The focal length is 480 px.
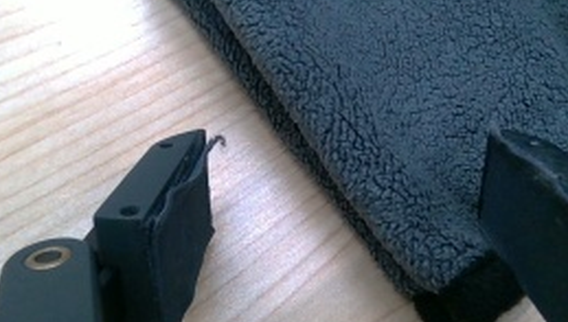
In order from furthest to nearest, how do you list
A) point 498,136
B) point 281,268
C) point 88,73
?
point 88,73, point 281,268, point 498,136

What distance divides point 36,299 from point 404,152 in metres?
0.070

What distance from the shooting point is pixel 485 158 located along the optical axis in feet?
0.296

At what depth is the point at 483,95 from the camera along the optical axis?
10.6 centimetres

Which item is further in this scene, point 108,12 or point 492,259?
point 108,12

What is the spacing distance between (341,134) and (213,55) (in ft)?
0.187

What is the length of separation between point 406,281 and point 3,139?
0.103 meters

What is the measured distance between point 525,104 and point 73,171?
0.352 ft

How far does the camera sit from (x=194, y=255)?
3.31 inches

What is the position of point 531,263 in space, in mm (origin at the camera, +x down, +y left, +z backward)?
(17, -40, -76)

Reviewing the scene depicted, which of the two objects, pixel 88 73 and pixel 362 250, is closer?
pixel 362 250

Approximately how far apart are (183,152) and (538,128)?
0.248 ft

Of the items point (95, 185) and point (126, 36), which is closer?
point (95, 185)

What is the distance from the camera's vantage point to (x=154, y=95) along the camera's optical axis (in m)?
0.129

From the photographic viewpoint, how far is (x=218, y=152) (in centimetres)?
12.2

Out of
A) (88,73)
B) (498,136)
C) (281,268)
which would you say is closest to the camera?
(498,136)

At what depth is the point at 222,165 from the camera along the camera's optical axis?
4.74 inches

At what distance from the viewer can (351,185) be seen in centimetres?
9.3

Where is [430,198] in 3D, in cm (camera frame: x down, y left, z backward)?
(0.7, -2.9, -9.4)

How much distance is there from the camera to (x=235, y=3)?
0.107m

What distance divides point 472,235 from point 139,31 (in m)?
0.107

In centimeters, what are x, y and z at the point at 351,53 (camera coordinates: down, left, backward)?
(-2.5, -1.6, -10.8)

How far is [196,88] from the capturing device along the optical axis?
0.131m
